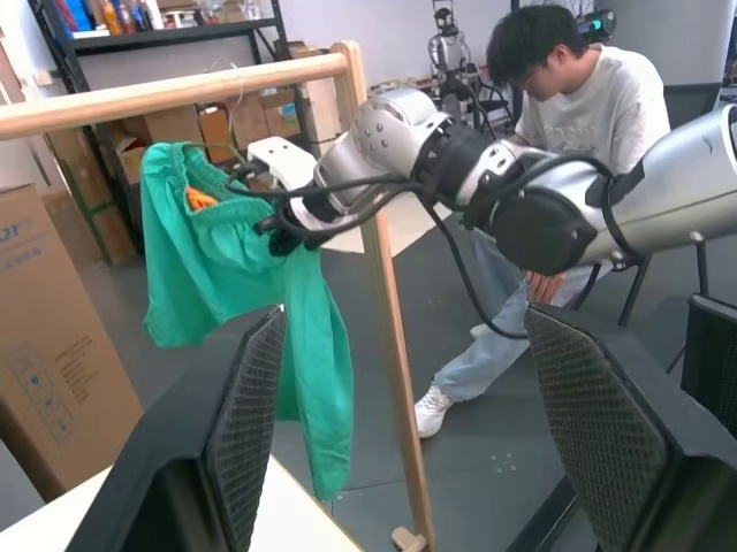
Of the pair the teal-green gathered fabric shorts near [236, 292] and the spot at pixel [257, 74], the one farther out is the teal-green gathered fabric shorts near [236, 292].
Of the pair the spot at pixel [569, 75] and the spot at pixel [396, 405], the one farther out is the spot at pixel [569, 75].
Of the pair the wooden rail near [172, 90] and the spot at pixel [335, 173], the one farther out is the wooden rail near [172, 90].
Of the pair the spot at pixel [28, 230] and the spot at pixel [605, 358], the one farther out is the spot at pixel [28, 230].
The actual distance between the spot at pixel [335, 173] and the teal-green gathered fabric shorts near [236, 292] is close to 27 cm.
